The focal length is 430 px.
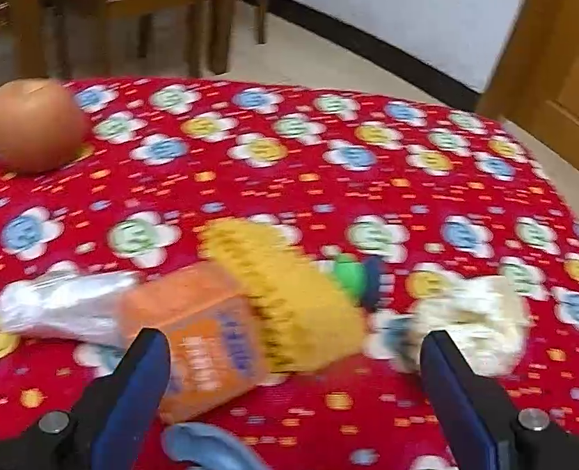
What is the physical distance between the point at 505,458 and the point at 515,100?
1903 millimetres

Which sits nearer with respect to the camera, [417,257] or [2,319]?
[2,319]

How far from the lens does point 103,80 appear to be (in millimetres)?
357

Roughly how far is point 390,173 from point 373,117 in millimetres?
82

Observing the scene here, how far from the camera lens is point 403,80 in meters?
1.757

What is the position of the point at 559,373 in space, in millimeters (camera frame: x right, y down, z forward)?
(165, 87, 216)

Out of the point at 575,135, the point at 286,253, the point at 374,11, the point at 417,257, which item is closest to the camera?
the point at 286,253

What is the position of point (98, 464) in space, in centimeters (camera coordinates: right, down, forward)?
(-3.5, 4.2, 6.5)

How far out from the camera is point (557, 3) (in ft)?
4.107

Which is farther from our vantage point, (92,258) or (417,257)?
(417,257)

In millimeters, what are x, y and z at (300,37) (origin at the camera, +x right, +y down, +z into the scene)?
(48, -946, 1899)

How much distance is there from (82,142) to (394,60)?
5.673 ft

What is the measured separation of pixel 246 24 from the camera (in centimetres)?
191.4

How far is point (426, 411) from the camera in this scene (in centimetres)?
19.4

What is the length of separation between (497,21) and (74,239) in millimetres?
1655

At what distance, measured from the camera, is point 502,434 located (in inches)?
2.71

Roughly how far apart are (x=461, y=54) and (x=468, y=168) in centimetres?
146.0

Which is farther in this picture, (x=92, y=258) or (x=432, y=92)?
(x=432, y=92)

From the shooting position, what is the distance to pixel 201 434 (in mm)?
153

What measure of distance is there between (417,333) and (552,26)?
1772 mm

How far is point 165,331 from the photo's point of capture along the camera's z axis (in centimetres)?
14.5

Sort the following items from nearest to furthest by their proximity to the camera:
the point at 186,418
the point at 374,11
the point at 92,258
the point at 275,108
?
the point at 186,418 < the point at 92,258 < the point at 275,108 < the point at 374,11

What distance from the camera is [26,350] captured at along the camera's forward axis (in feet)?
0.586
